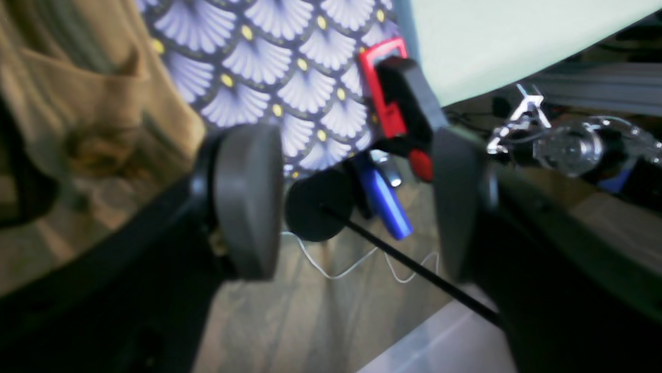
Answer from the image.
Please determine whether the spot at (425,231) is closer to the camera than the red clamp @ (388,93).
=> nope
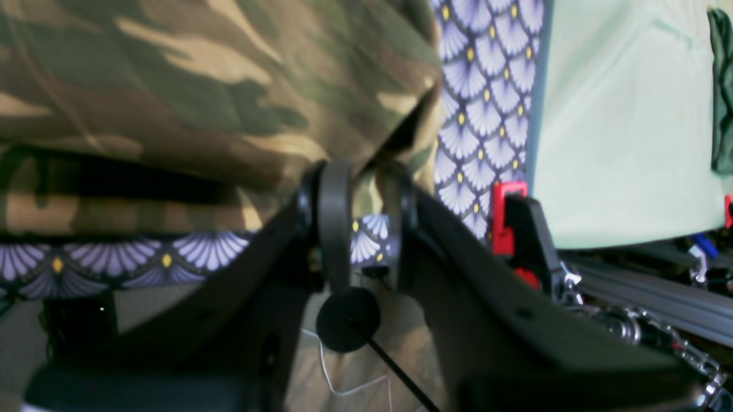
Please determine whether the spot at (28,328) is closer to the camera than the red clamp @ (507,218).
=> nope
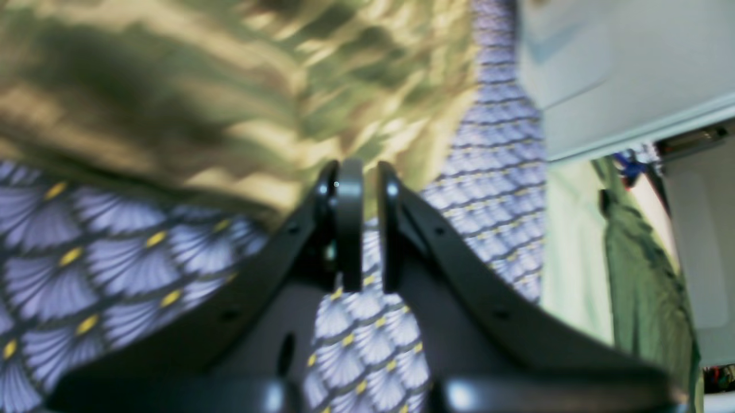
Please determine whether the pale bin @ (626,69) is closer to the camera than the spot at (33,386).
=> nope
